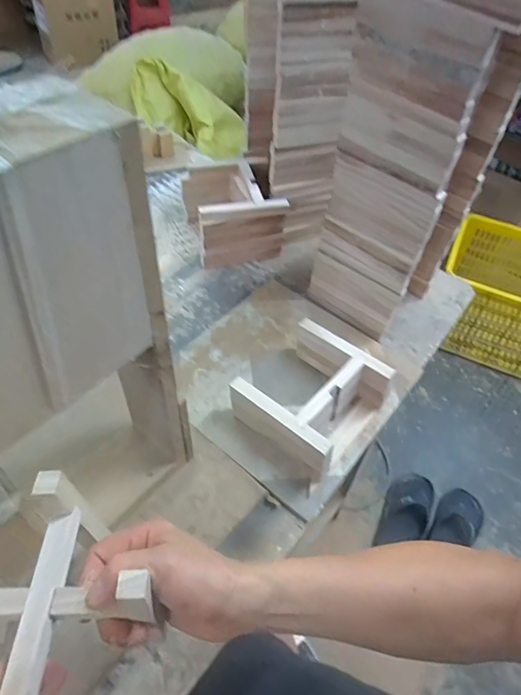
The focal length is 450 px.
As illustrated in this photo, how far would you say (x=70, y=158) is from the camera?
233 mm

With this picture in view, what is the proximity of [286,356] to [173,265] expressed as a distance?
0.30 metres

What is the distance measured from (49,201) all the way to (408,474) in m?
1.26

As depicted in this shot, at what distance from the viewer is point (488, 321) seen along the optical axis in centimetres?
147.3

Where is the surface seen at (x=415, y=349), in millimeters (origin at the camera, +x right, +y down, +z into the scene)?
(253, 3, 741)

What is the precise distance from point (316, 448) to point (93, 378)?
11.11 inches

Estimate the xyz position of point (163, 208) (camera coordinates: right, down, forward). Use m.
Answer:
(-0.199, -0.285, 0.931)

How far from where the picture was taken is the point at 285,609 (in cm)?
34.8

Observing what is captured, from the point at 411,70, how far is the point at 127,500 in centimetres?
56.8

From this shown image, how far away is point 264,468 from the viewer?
58.9cm

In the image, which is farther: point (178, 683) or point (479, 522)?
point (479, 522)

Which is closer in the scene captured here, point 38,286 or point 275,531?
point 38,286

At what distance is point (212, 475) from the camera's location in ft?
1.87

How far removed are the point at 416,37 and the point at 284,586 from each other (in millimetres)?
544

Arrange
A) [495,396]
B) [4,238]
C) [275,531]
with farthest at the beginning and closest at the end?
[495,396] > [275,531] > [4,238]

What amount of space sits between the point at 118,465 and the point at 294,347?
31.5 centimetres

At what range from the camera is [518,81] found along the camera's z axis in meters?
0.54

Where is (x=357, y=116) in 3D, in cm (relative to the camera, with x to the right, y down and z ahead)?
(11.7, -28.0, 54.8)

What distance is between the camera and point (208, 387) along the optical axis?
0.66m

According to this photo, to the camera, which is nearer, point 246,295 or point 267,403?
point 267,403

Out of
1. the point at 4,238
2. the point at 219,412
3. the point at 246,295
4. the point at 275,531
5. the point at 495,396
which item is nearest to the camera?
the point at 4,238

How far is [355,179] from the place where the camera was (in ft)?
2.00

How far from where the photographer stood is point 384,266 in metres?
0.66
